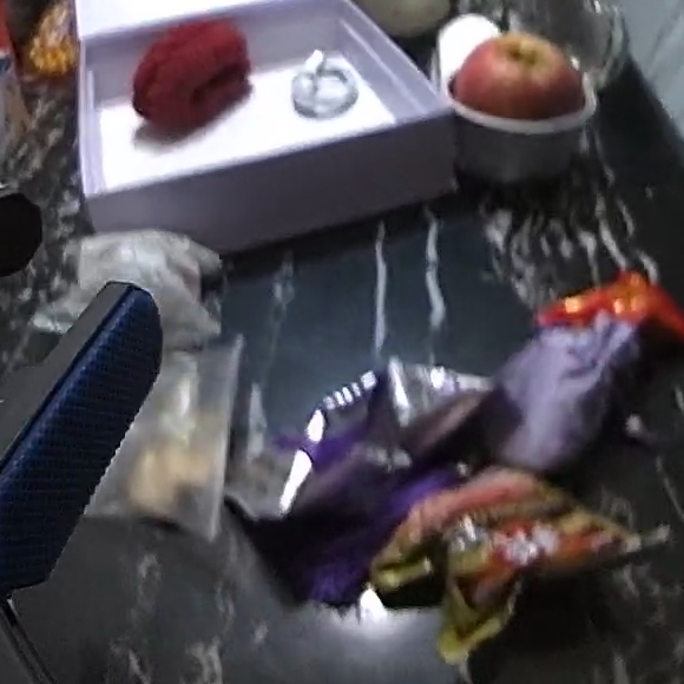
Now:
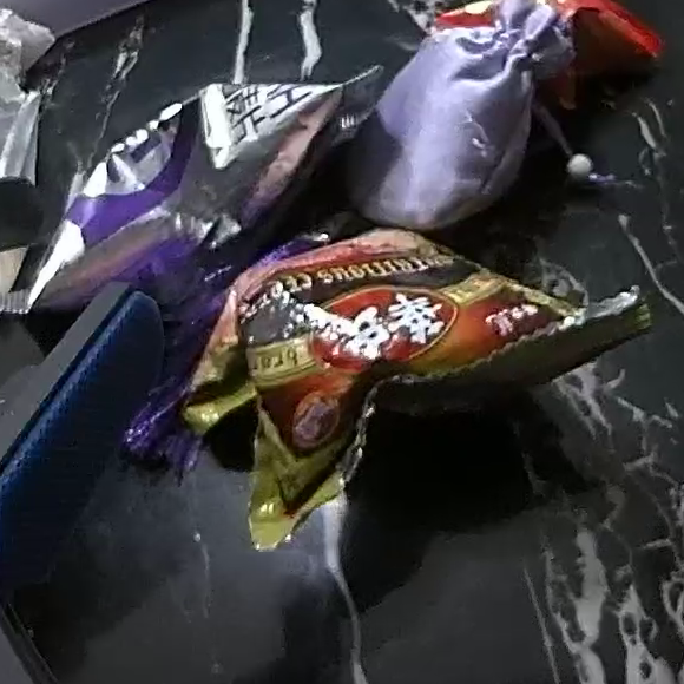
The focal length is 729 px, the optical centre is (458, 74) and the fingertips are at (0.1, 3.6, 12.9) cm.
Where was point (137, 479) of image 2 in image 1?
[330, 614]
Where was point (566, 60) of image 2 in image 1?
[635, 360]
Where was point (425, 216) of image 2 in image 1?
[537, 463]
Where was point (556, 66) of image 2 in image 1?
[628, 364]
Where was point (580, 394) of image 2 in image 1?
[622, 574]
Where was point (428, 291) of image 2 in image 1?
[551, 522]
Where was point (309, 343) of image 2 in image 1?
[487, 552]
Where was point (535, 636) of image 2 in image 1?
out of view
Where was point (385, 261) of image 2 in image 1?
[524, 501]
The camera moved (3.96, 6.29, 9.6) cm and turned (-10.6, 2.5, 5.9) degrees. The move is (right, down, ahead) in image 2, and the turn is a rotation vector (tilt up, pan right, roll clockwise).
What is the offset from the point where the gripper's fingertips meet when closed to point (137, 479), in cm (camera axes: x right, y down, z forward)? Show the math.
Match in image 1: (330, 614)
Lens distortion: too large to triangulate
Estimated depth ≈ 14.6 cm
Right of the camera ≈ -7.9 cm
Down from the camera ≈ 9.9 cm
From the fingertips = (right, down, depth) − fingertips = (-7.9, 9.9, 14.6) − (0.1, 3.6, 12.9) = (-8.0, 6.3, 1.7) cm
Between the fingers? no
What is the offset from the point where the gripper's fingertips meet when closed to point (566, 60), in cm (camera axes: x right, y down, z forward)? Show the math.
Match in image 1: (635, 360)
Lens distortion: too large to triangulate
Estimated depth ≈ 21.1 cm
Right of the camera = (x − centre x) × depth / focal length = (566 − 458) × 21.1 / 729 = 3.1 cm
Down from the camera = (y − centre y) × depth / focal length = (60 − 74) × 21.1 / 729 = -0.4 cm
From the fingertips = (right, down, depth) − fingertips = (3.1, -0.4, 21.1) − (0.1, 3.6, 12.9) = (3.0, -4.0, 8.2) cm
Between the fingers? no
